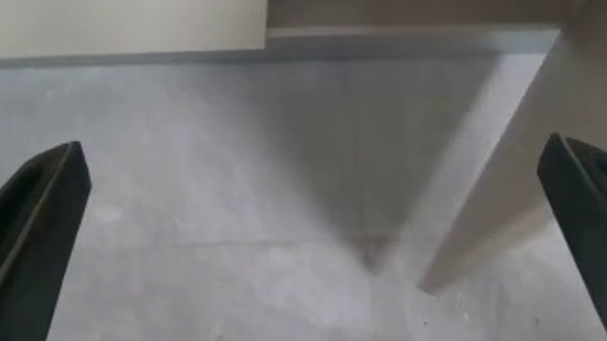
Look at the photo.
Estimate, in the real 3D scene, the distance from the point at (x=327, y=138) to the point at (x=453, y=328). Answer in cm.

29.3 centimetres

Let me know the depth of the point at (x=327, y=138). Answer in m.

0.828 metres

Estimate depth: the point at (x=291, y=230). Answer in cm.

77.8 centimetres

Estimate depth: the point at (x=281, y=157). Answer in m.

0.813 metres

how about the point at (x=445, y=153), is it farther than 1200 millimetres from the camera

No

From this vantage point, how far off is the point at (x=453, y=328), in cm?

74.9 centimetres

